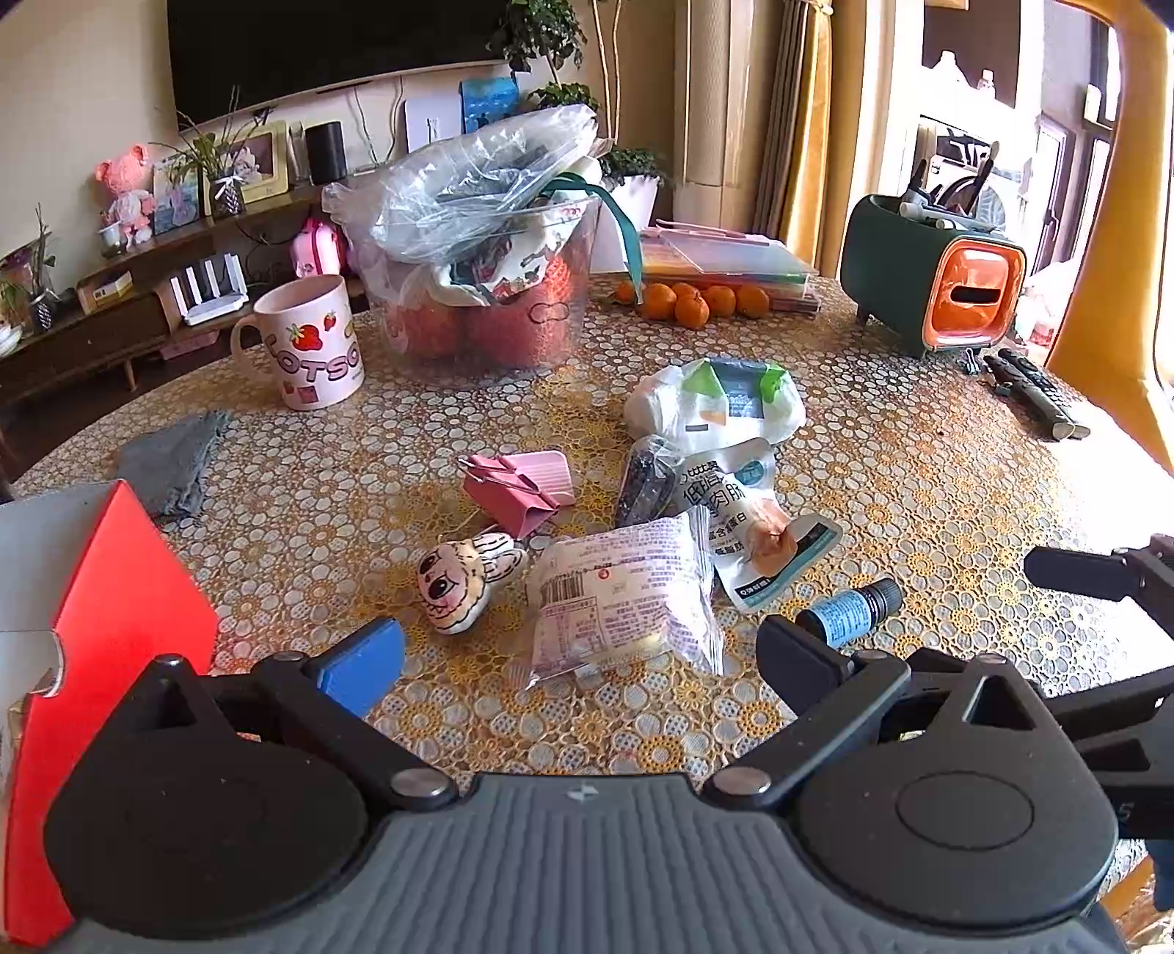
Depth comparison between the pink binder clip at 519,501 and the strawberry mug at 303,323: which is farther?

Farther: the strawberry mug

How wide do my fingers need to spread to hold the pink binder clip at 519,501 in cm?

Best guess: 6.1 centimetres.

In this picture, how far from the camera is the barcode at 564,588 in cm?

Looks like 23.5 centimetres.

